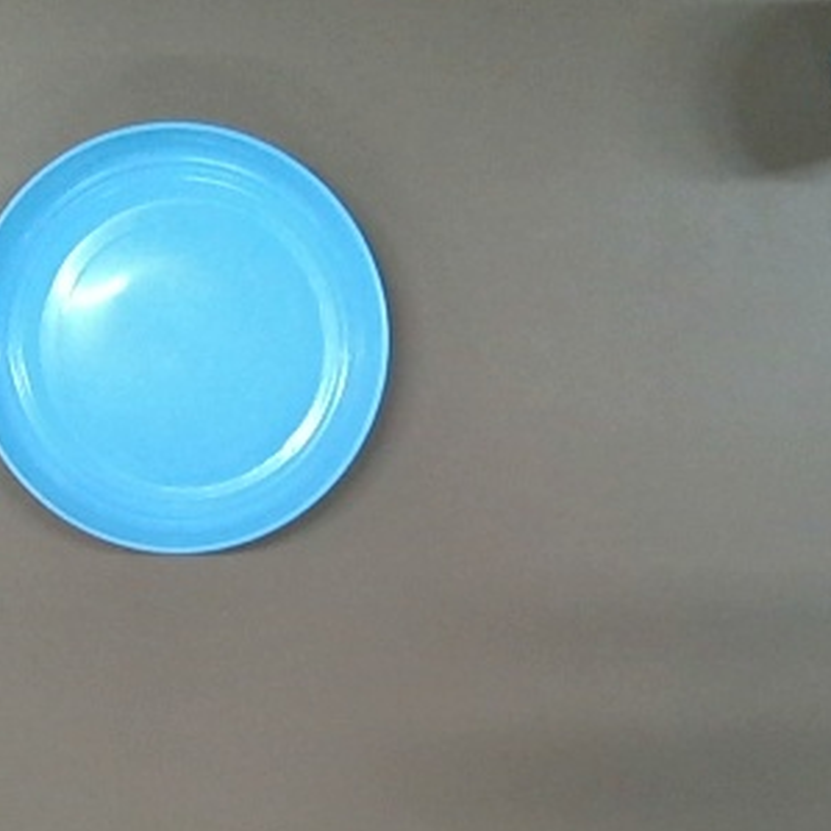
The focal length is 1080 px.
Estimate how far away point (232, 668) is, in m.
0.55
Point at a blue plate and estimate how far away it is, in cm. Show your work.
Position in the image: (182, 337)
Endpoints: (176, 123), (176, 554)
Size in the image = 554 - 123 = 431 px
True size ≈ 20.2 cm
Depth = focal length · true size / size in the image = 1080 · 20.2 / 431 = 50.6 cm
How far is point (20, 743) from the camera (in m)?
0.56
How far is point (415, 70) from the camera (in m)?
0.50
